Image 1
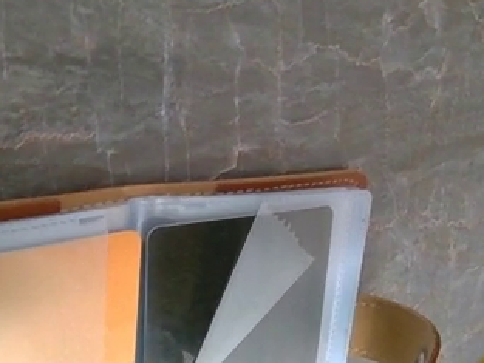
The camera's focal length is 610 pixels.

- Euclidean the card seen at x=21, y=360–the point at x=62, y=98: 53 millimeters
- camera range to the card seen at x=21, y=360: 112 millimeters
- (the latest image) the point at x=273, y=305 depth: 160 millimeters
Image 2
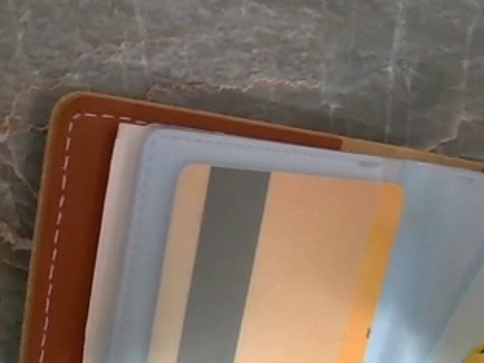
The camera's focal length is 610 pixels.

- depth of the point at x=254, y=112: 118 millimeters
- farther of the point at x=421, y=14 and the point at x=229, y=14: the point at x=421, y=14
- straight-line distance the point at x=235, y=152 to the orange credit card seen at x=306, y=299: 35 millimeters
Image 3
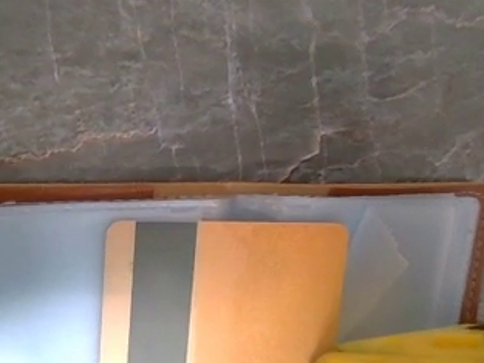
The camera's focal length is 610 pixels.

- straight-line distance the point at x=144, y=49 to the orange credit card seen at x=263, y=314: 62 millimeters
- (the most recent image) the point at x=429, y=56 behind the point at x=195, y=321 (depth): 31 millimeters
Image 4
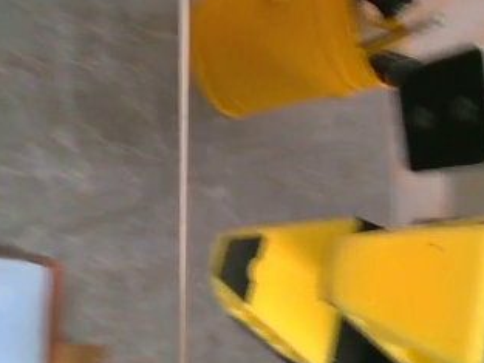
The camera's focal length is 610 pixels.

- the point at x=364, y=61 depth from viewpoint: 374 millimeters
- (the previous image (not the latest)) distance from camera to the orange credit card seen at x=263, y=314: 134 millimeters
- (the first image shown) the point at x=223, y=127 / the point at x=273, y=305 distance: 48 millimeters
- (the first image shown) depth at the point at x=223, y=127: 150 millimeters
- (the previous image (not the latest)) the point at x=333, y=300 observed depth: 144 millimeters
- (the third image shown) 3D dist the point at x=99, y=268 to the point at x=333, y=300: 57 millimeters
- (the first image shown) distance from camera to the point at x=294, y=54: 162 millimeters
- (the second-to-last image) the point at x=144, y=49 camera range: 119 millimeters
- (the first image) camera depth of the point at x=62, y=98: 120 millimeters
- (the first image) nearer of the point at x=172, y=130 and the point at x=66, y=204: the point at x=66, y=204
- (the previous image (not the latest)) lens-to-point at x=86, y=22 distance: 112 millimeters
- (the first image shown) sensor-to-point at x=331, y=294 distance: 175 millimeters
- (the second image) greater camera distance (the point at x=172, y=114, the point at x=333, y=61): the point at x=333, y=61
